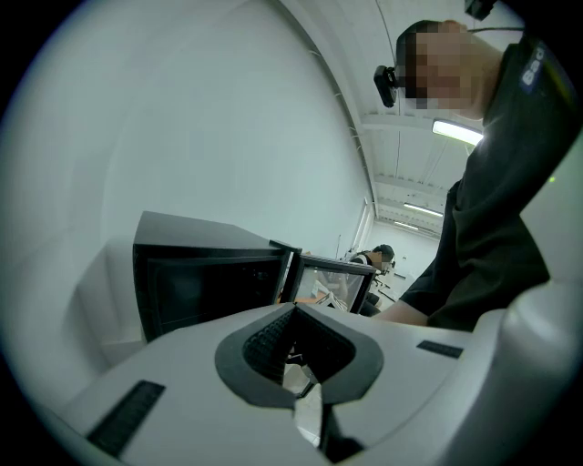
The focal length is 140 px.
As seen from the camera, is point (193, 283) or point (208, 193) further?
point (208, 193)

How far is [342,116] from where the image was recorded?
1.46 meters

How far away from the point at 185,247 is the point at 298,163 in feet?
3.74

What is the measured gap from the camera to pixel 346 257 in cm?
322.1

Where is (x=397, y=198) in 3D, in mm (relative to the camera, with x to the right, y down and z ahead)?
(3306, -1090, 3686)

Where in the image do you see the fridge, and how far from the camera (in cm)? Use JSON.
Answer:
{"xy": [204, 272], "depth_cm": 51.7}

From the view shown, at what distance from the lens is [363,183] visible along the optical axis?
2.86 m

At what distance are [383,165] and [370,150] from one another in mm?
643

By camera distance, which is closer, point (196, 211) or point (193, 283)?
point (193, 283)

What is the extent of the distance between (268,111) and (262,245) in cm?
91.4

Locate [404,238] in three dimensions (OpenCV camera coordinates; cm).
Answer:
(429.4, 22.2, 444.5)

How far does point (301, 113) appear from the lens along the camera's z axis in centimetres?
93.8

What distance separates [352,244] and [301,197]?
2738 mm

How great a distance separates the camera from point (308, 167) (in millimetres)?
1239

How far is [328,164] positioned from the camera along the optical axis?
1.51 meters

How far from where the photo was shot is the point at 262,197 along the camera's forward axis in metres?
0.94

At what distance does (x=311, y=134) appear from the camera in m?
1.12

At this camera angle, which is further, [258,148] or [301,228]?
[301,228]
